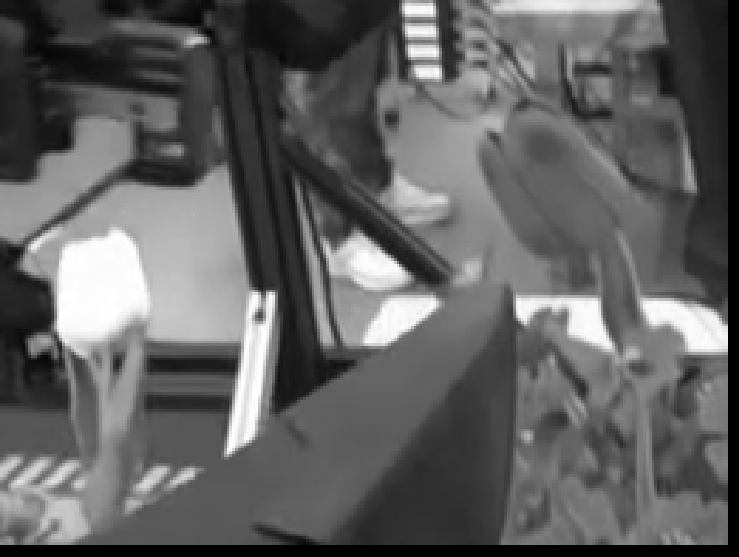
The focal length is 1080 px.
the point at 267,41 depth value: 19.7in
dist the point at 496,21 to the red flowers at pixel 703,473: 72.3in
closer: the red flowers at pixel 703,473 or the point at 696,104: the red flowers at pixel 703,473
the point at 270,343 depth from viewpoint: 33.3in
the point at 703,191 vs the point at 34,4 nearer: the point at 34,4
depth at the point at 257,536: 2.6in
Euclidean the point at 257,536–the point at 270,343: 30.9in
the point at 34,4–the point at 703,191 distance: 17.4in
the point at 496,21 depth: 80.7in
